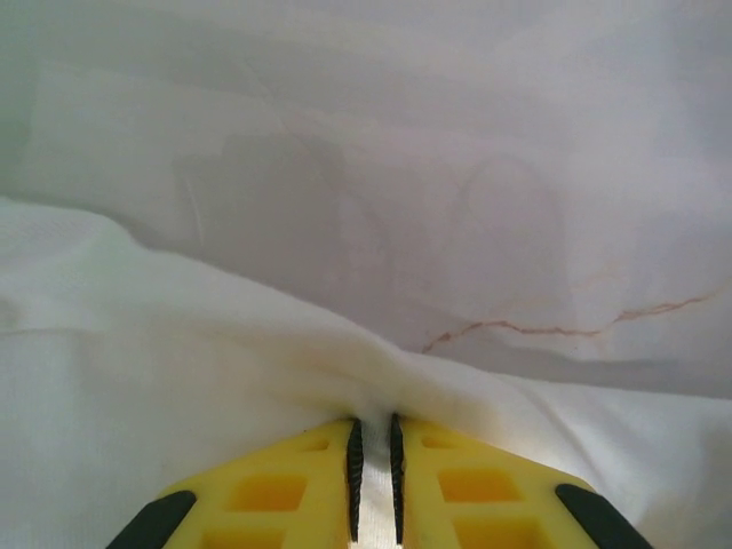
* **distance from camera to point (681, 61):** 95 mm.
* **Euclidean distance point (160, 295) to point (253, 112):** 36 mm.
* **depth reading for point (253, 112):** 78 mm.
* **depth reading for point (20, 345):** 77 mm.
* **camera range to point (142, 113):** 74 mm.
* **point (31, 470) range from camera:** 80 mm.
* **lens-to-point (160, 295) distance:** 79 mm.
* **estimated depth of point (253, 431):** 87 mm.
